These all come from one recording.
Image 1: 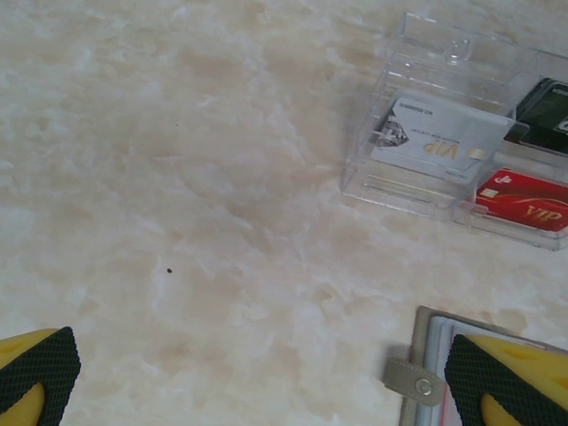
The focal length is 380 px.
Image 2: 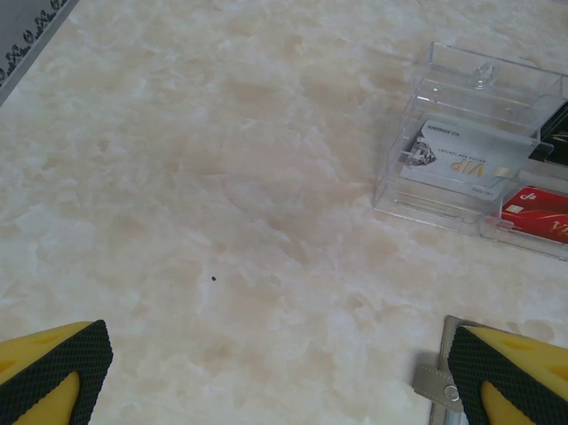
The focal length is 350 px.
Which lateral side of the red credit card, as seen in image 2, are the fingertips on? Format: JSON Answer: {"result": "left"}
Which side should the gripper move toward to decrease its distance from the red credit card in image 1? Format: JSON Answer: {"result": "right"}
